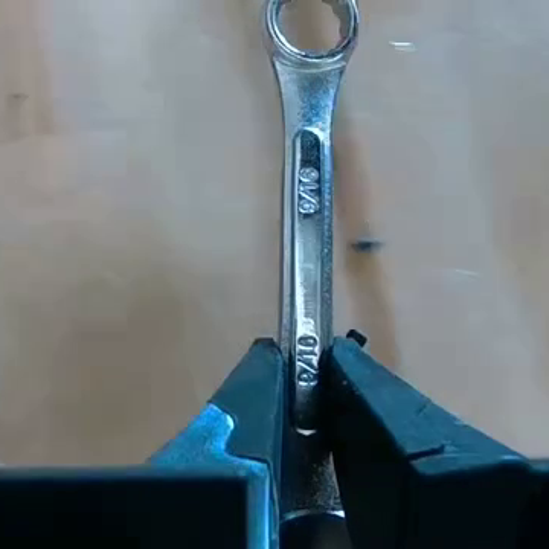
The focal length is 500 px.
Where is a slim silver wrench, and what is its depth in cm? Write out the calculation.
Position in the image: (307, 69)
Endpoints: (311, 51), (311, 433)
Span in pixels = 433 - 51 = 382 px
Actual span ≈ 8.6 cm
Distance = focal length × actual span / span in pixels = 500 × 8.6 / 382 = 11.3 cm
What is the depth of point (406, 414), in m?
0.070
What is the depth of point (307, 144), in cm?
11.4
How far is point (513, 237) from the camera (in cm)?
13.9
